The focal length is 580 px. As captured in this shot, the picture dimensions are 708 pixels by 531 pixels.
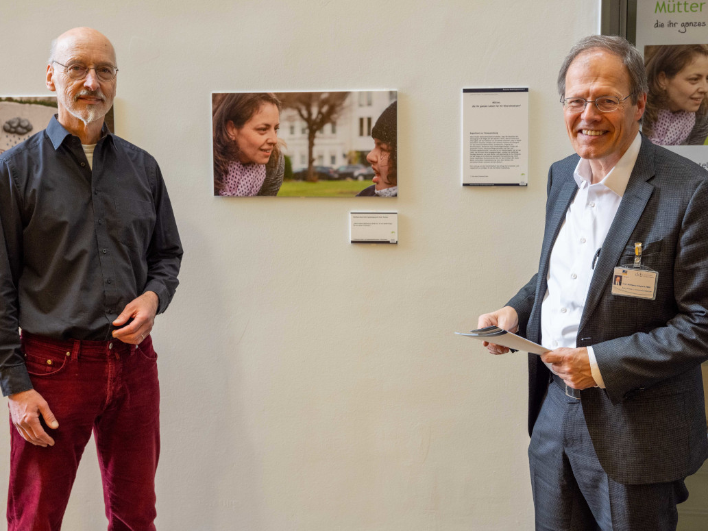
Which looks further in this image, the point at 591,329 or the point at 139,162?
the point at 139,162

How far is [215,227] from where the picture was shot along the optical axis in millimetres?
2217

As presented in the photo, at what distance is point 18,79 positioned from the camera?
222cm

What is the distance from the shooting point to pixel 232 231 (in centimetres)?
221

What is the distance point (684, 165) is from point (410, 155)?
3.25ft

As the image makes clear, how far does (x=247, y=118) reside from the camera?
215 cm

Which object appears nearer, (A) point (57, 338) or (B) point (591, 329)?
(B) point (591, 329)

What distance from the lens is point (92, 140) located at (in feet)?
5.68

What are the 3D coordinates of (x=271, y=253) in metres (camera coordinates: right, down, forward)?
(-0.31, -0.04, 2.20)

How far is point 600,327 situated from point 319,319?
1.12m

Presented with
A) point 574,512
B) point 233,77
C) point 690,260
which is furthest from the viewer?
point 233,77

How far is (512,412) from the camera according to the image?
215cm

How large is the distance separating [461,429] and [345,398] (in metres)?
0.45

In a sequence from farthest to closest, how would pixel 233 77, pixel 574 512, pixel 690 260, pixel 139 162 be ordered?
pixel 233 77 > pixel 139 162 > pixel 574 512 > pixel 690 260

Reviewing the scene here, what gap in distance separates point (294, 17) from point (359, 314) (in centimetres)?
112

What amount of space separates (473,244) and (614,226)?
818mm

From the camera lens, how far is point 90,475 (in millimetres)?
2285

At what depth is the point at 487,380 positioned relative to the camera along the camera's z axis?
215 centimetres

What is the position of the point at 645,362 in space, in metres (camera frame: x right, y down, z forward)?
(0.63, 0.21, 1.24)

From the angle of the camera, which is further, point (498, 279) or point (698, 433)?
point (498, 279)

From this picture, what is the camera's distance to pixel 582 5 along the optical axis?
1.99 meters

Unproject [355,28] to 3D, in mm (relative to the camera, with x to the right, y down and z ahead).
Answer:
(5, -858, 2094)

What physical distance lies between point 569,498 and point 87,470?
1.81m
